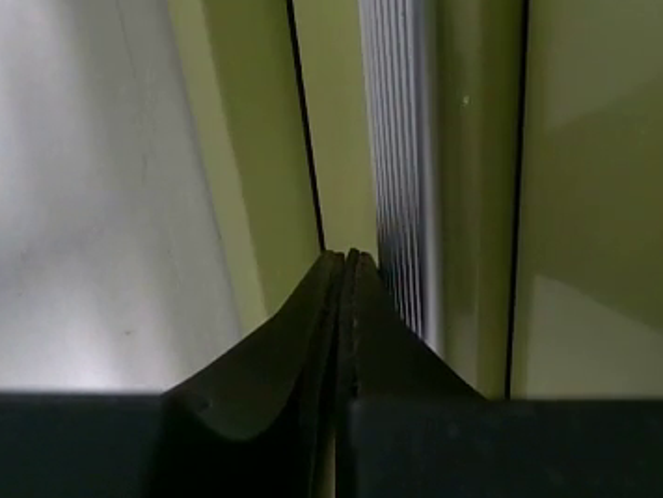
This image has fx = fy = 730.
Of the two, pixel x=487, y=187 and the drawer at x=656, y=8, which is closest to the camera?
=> the drawer at x=656, y=8
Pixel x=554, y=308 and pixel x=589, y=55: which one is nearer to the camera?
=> pixel x=589, y=55
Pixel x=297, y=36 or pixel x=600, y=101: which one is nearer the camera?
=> pixel x=600, y=101
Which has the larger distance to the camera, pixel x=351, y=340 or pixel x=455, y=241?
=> pixel x=455, y=241
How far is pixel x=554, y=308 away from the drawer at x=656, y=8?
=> 2.1 inches
